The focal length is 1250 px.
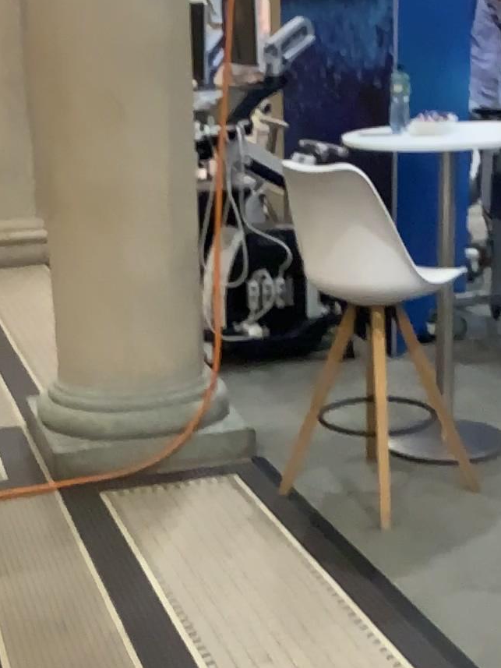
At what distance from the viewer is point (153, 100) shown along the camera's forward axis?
4175 mm

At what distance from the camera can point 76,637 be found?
312cm

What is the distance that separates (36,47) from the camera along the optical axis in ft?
13.2

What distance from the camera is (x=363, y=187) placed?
3.66 metres

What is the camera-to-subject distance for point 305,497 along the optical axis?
13.2 ft

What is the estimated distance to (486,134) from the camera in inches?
159

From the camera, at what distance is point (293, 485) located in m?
4.14

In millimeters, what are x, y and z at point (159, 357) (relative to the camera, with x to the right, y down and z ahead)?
(-317, 80, 4339)

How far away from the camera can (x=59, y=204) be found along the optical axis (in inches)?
164

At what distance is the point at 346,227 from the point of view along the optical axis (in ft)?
11.9
